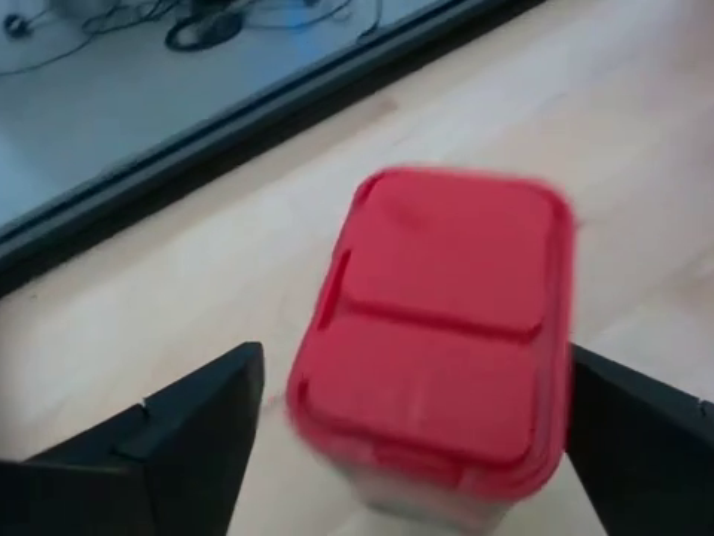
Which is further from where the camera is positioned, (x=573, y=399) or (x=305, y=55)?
(x=305, y=55)

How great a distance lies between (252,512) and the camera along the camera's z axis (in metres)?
0.149

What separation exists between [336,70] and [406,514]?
7.82 inches

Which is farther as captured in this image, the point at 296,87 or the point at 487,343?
the point at 296,87

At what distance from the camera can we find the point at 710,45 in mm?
235

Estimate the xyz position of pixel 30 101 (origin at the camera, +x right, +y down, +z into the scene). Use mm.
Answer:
(-1285, -653, 1876)

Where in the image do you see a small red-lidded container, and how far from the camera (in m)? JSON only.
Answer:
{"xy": [433, 322], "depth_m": 0.089}

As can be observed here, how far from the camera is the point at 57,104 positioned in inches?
72.30

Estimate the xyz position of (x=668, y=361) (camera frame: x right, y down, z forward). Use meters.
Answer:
(0.101, 0.030, 0.155)

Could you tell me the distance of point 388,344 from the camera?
87 millimetres

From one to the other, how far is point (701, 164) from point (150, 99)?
6.192ft

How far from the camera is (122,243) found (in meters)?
0.221

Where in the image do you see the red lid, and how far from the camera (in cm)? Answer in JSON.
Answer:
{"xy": [552, 343], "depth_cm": 8.5}

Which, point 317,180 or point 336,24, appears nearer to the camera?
point 317,180

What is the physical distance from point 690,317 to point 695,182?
0.207 ft

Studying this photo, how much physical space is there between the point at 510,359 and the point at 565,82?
20.0 cm

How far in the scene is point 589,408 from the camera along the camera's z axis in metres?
0.088

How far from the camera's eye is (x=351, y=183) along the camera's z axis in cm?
21.9

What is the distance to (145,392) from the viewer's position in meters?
0.177
